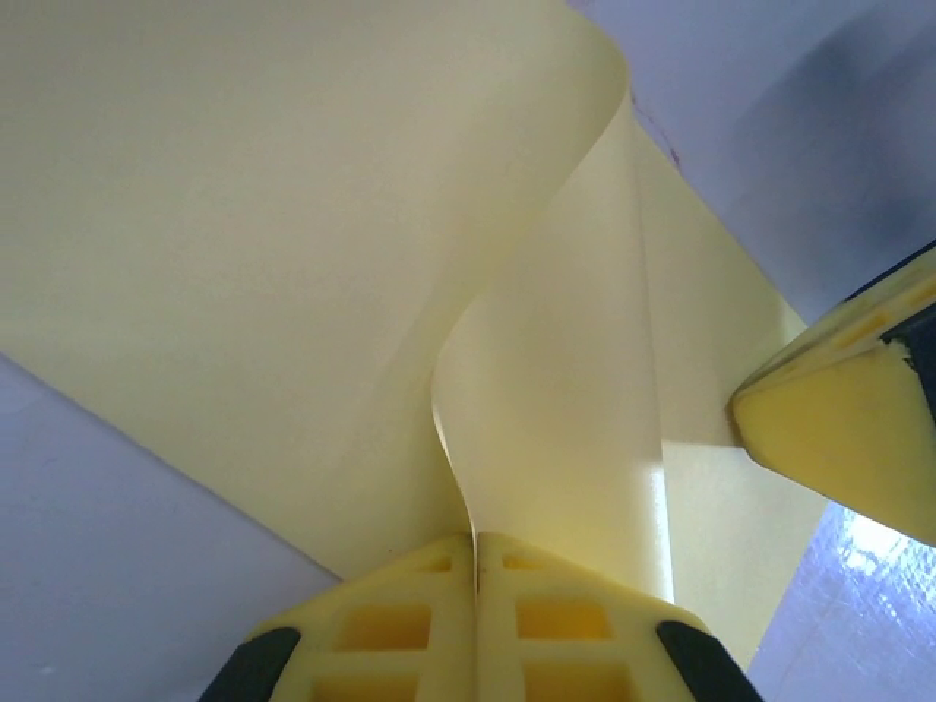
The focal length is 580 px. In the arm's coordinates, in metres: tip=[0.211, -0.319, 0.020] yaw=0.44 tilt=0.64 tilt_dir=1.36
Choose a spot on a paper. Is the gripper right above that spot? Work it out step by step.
Paper: at (268, 198)
Where the gripper would land: (465, 555)
Gap right in the image ≈ -0.033 m
Gap up in the image ≈ 0.057 m
Image right, in the arm's axes = (cos(yaw), sin(yaw)) = (cos(0.44), sin(0.44)) = (0.905, 0.426)
Image up, in the arm's axes = (-sin(yaw), cos(yaw)) = (-0.426, 0.905)
Move = gap right × image right + gap up × image up = -0.033 × (0.905, 0.426) + 0.057 × (-0.426, 0.905) = (-0.054, 0.038) m
Target = tip + move = (0.211, -0.319) + (-0.054, 0.038) = (0.157, -0.281) m
Distance to move = √((-0.054)² + 0.038²) = 0.066 m
Lined up (within 0.02 m)? 0.066 ≥ 0.02, so no
